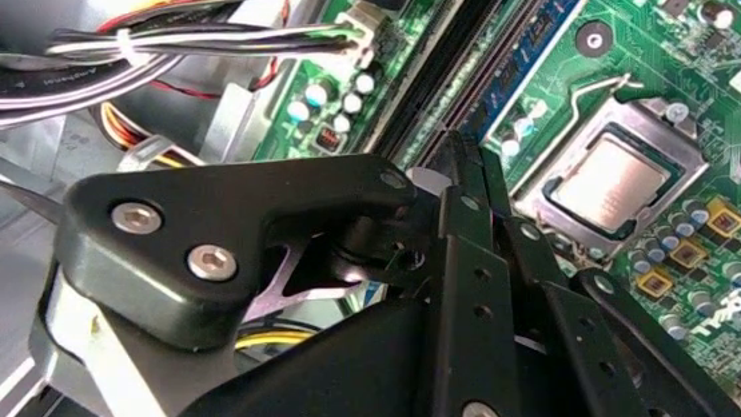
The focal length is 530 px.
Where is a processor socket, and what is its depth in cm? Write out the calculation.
Position in the image: (604, 182)
Endpoints: (554, 231), (664, 120)
Size in pixels = √((664 - 554)² + (231 - 120)²) = 156 px
Real size ≈ 5.7 cm
Distance = focal length · real size / size in pixels = 530 · 5.7 / 156 = 19.4 cm
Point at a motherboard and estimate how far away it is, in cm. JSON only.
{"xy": [657, 86], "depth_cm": 17.8}
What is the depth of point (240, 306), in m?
0.074
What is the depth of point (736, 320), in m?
0.226
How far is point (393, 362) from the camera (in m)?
0.078
